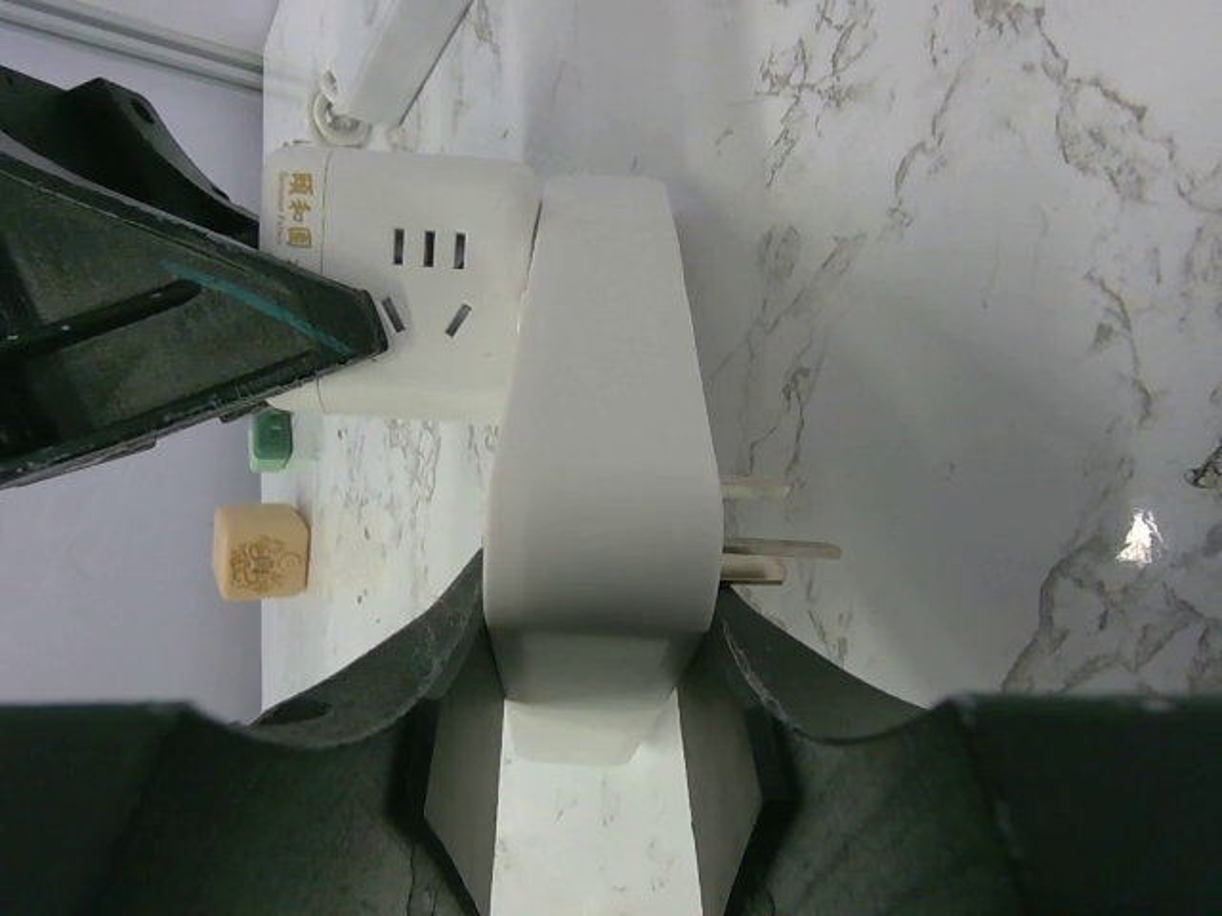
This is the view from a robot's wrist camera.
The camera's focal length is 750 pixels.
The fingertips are 4.3 centimetres off the table.
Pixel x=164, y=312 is 11.6 centimetres above the table.
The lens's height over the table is 12.5 centimetres.
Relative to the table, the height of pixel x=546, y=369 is 6.8 centimetres.
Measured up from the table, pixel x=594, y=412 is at 6.6 centimetres.
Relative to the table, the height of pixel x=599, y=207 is 3.6 centimetres.
